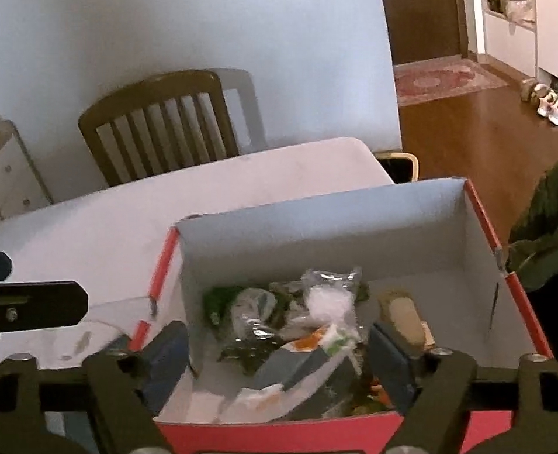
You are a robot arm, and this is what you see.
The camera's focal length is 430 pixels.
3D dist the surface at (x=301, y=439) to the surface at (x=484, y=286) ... 20 cm
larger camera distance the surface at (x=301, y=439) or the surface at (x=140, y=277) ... The surface at (x=140, y=277)
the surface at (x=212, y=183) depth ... 66 cm
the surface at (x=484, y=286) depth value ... 33 cm
